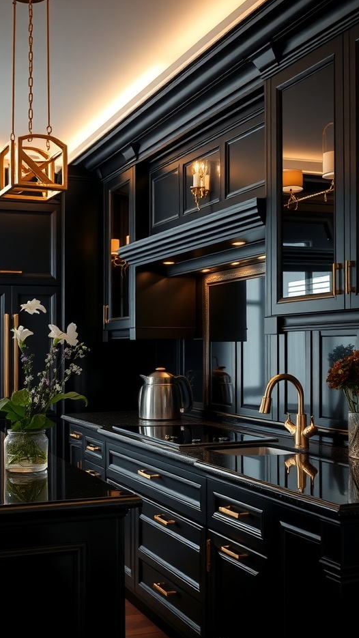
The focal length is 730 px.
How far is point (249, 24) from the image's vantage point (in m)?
2.88

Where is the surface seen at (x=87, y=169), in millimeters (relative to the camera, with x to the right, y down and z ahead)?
(-659, -1064, 5206)

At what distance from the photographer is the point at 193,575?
3032mm

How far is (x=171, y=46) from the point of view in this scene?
366 cm

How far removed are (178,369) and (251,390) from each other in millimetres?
1026

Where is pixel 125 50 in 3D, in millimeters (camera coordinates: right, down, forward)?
(-273, -1351, 3678)

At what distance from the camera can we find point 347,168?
2475 millimetres

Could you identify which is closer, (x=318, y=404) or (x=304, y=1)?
(x=304, y=1)

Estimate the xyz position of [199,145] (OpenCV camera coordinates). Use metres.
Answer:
(0.11, -0.93, 3.89)

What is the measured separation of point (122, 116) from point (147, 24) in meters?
0.91

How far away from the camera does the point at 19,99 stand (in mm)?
4407

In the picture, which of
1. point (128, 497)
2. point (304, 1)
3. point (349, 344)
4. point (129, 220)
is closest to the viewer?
point (128, 497)

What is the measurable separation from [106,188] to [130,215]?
64 cm

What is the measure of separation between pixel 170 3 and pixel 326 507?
229 centimetres

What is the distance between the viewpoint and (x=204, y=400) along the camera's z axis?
4445 millimetres

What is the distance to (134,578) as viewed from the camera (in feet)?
12.2

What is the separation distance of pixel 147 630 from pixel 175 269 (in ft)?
6.86

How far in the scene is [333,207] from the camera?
253cm

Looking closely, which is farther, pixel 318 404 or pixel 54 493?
pixel 318 404

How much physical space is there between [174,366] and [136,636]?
6.52 feet

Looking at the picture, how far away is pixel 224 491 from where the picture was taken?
2.71 metres

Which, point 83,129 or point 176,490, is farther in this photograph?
point 83,129

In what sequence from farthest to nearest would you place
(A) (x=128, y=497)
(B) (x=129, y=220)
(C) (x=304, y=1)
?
(B) (x=129, y=220)
(C) (x=304, y=1)
(A) (x=128, y=497)
